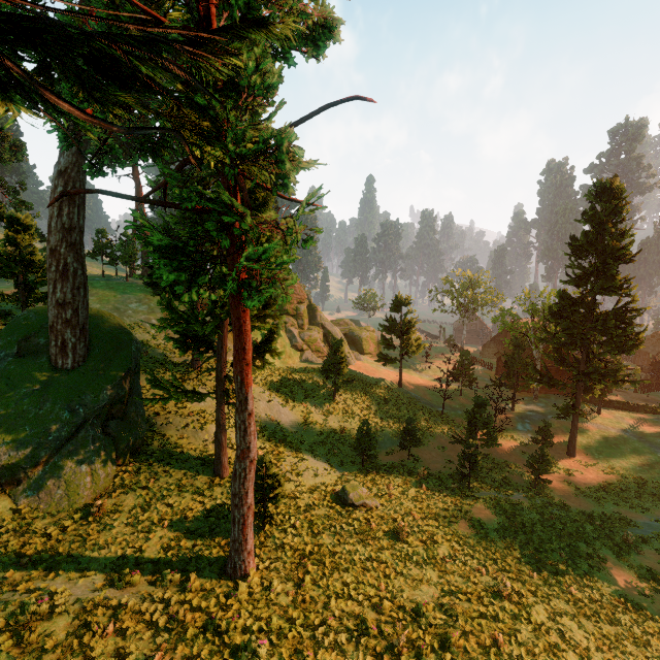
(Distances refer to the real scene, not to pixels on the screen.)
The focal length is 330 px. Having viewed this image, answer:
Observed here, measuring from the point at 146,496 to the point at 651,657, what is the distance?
2107cm

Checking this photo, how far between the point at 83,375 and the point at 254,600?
12555 millimetres

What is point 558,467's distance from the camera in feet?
96.7

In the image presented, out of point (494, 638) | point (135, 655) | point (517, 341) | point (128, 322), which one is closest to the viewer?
point (135, 655)

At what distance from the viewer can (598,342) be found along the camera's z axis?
28.9m

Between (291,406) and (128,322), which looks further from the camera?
(128,322)

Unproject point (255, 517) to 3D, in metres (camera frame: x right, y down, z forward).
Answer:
(-3.21, 8.03, 14.16)

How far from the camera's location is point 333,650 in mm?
9539

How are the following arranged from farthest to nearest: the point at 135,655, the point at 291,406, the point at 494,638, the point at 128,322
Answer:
1. the point at 128,322
2. the point at 291,406
3. the point at 494,638
4. the point at 135,655

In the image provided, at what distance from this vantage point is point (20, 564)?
10547 mm

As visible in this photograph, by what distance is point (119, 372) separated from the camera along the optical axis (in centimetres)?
1667

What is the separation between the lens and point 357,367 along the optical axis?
47688 millimetres

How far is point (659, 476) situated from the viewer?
1109 inches

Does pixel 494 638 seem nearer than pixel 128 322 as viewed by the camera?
Yes

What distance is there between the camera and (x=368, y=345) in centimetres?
5497

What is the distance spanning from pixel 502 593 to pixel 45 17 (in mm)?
20424

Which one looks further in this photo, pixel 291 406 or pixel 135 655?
pixel 291 406

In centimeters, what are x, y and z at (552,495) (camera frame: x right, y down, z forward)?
(1714, 1277, 2545)

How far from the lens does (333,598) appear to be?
11539 millimetres

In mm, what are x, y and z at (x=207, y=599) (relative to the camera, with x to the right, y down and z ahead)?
(-3955, 8727, 10680)

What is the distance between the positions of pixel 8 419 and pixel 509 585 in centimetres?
2112

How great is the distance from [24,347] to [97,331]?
303 centimetres

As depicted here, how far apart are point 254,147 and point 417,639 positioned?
1467 cm
